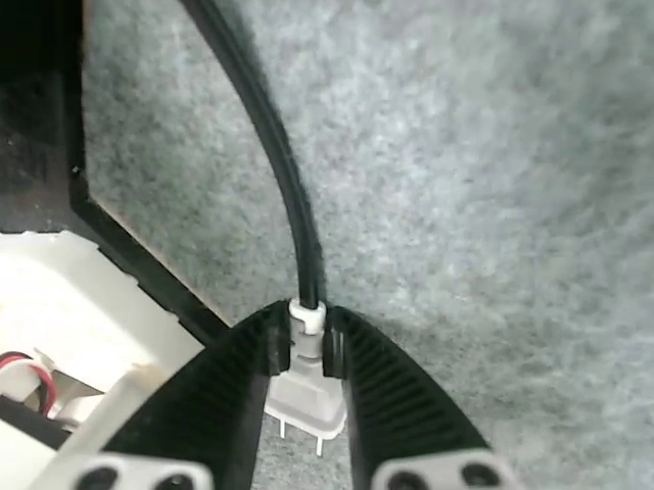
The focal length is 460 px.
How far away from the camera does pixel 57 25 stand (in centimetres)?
9.3

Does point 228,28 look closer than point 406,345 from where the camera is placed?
Yes

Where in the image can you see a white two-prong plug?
[304,399]

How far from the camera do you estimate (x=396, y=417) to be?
0.291 ft

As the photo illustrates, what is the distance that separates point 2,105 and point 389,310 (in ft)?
0.34

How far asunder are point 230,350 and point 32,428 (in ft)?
0.21

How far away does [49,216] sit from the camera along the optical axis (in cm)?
12.5

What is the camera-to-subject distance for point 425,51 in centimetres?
7.6

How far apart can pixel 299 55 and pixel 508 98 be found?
0.04 metres

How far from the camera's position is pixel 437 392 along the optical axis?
3.67 inches

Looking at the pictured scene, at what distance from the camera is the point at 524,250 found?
0.09 metres

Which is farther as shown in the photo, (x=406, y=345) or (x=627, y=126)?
(x=406, y=345)

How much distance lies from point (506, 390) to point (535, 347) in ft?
0.06

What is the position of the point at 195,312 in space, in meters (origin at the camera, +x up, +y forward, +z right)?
(-0.019, 0.131, -0.040)

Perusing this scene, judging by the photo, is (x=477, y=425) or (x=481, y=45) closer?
(x=481, y=45)

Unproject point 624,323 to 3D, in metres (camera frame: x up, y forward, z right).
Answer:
(-0.016, 0.095, 0.059)

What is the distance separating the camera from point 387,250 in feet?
0.34

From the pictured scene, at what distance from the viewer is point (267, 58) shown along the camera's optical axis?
0.279ft
